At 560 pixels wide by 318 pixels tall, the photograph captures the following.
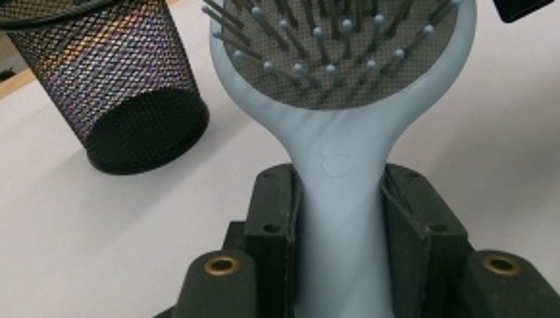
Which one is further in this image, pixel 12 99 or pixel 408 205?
pixel 12 99

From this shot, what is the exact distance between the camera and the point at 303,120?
8.7 cm

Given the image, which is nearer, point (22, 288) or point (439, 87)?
point (439, 87)

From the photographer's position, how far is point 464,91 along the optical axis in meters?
0.25

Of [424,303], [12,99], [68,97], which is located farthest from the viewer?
[12,99]

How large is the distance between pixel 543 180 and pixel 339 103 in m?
0.15

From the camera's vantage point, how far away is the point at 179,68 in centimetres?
24.5

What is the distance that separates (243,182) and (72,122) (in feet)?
0.35

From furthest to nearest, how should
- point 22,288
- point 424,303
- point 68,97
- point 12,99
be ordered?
point 12,99, point 68,97, point 22,288, point 424,303

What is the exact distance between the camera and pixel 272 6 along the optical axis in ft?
0.28

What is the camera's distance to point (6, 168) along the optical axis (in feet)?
0.94

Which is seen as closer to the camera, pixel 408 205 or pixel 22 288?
pixel 408 205

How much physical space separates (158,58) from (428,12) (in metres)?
0.17

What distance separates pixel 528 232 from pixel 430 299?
0.415 feet

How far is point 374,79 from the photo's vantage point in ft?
0.28

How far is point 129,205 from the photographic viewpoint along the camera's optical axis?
9.22 inches

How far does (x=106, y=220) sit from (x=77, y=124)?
2.31 inches

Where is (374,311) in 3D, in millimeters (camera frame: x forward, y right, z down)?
(82, 19, 30)

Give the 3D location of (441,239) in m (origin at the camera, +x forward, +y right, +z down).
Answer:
(0.069, 0.027, 0.014)

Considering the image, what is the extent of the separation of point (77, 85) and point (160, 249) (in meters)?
0.10

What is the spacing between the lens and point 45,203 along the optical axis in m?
0.25

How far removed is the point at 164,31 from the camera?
8.99 inches

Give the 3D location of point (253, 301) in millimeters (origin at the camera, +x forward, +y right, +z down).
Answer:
(61, -4, 21)
